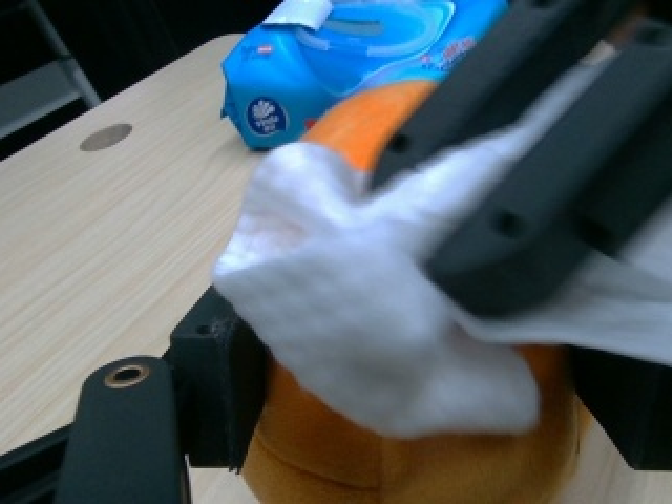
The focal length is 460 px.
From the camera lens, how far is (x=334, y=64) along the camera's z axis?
0.299 meters

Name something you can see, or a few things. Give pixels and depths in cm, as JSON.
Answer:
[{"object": "wipe", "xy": [351, 305], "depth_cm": 5.8}]

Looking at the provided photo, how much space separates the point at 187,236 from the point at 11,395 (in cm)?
12.3

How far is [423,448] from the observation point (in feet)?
0.262

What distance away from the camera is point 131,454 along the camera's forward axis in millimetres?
64

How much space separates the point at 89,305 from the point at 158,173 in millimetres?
136

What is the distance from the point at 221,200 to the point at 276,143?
0.194ft

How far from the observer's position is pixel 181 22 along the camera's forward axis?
1.413 m

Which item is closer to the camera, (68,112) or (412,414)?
(412,414)

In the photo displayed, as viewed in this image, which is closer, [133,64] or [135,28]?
[135,28]

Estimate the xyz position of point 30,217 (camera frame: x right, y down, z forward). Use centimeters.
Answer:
(-23.4, -2.7, 37.1)

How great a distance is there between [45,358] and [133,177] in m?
0.172

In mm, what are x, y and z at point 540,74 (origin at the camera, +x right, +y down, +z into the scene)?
(23, -20, 49)

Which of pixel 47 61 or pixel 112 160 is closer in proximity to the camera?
pixel 112 160

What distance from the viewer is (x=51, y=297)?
291 millimetres

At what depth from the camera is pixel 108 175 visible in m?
0.392

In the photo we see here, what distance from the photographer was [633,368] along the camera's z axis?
77 millimetres

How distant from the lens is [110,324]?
10.27 inches
